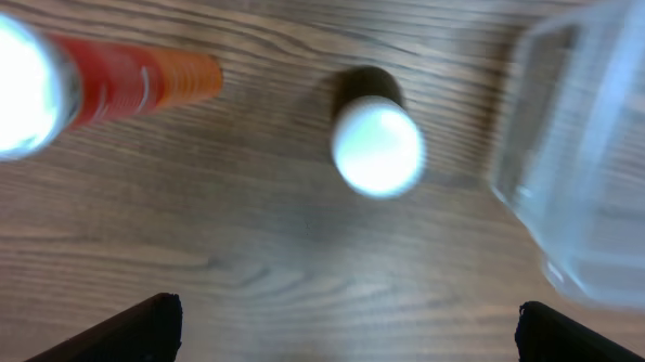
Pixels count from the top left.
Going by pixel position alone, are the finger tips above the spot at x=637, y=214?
No.
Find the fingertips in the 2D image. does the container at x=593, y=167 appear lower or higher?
Higher.
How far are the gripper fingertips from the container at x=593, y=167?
0.212 metres.
